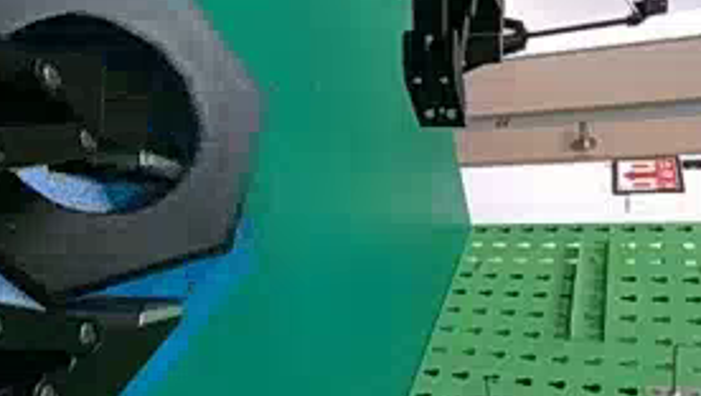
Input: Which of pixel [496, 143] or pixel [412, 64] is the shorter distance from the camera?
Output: Pixel [412, 64]
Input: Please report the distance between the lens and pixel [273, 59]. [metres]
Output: 0.61 metres
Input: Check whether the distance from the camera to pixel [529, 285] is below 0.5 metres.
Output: Nope
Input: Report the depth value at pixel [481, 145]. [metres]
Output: 1.81 metres
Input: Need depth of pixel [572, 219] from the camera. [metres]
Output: 1.33 metres
